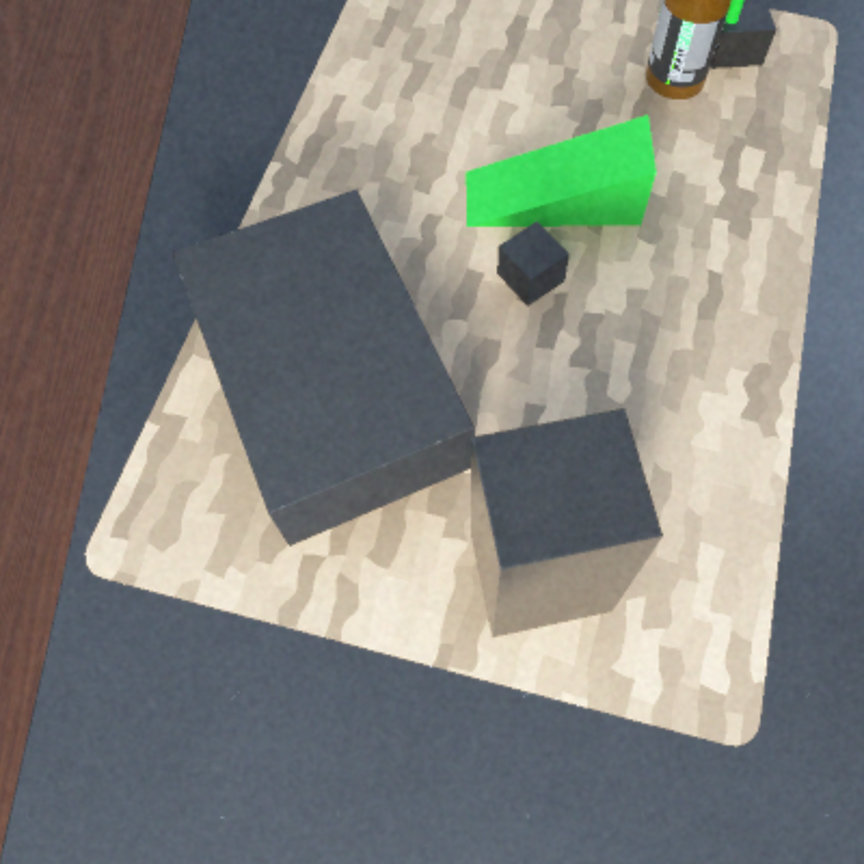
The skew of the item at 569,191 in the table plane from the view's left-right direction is 0°.
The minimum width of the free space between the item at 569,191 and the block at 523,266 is 2.2 centimeters.
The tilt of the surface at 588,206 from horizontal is 90°.
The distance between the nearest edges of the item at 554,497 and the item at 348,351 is 4.3 centimeters.
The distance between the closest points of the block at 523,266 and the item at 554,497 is 16.7 centimeters.
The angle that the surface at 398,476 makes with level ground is 90°.
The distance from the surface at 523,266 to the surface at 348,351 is 15.0 centimeters.
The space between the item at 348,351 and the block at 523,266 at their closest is 8.2 centimeters.
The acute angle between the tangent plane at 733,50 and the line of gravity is 0°.
